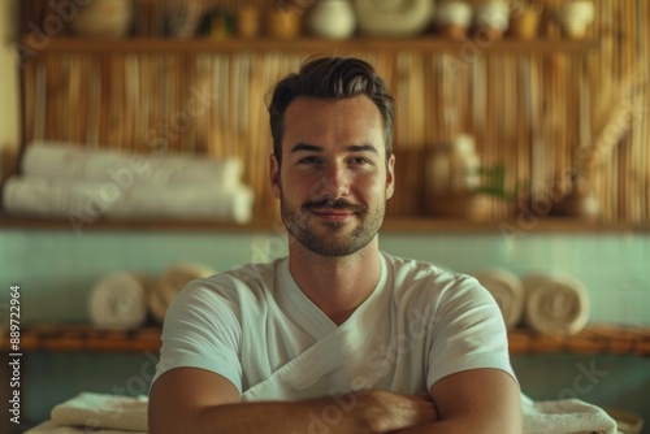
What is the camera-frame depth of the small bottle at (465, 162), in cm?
286.5
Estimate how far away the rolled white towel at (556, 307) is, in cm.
273.4
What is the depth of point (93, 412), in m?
1.646
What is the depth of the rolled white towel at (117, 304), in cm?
279.7
